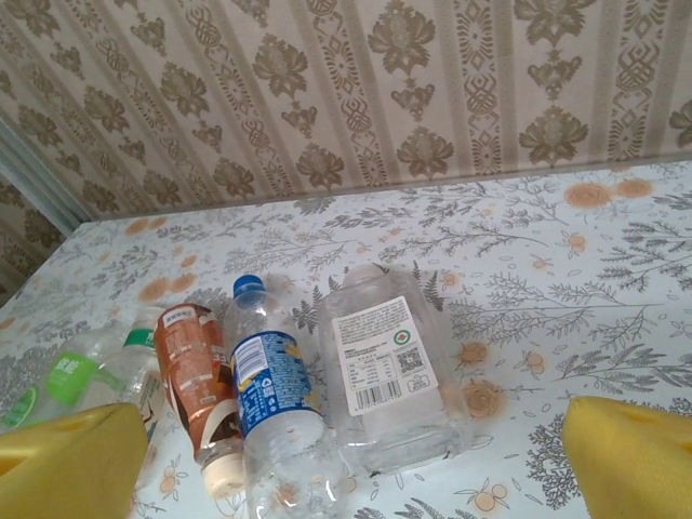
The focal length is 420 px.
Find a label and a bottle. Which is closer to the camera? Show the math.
Label: at (385, 362), depth ~ 29.1 cm
Bottle: at (49, 399), depth ~ 35.9 cm
Compare the depths: 29.1 < 35.9
Closer: label
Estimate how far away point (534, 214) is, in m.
0.418
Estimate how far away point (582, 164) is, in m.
0.465
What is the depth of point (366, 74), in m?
0.460
